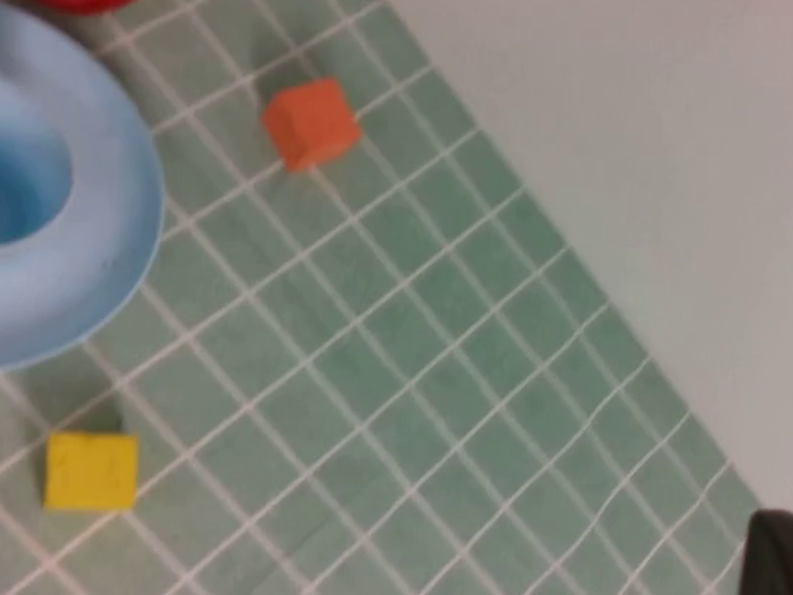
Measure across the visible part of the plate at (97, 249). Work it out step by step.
True size: about 15.0 cm
Edge pixels: (79, 47), (79, 342)
Size in pixels = 342 - 47 = 295 px
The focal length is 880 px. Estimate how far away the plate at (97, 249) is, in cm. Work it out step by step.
Depth = focal length * true size / size in pixels = 880 * 15.0 / 295 = 44.7 cm
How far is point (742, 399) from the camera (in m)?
0.608
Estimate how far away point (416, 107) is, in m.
0.572
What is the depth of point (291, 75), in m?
0.529
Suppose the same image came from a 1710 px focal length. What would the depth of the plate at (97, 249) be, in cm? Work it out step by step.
Depth = focal length * true size / size in pixels = 1710 * 15.0 / 295 = 86.9 cm
